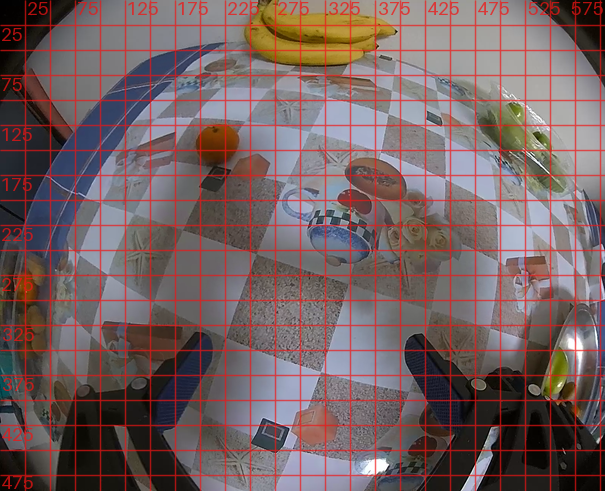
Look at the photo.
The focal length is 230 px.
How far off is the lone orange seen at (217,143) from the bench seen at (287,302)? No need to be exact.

14 cm

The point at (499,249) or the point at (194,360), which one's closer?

the point at (194,360)

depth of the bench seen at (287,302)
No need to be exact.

15 cm

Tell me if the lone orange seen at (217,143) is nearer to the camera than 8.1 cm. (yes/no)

no

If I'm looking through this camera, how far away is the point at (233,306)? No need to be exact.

15 cm

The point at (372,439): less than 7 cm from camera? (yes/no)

no

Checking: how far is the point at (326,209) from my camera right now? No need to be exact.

17 cm

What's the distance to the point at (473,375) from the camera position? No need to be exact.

14 cm

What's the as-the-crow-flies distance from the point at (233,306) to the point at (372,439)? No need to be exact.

14 cm

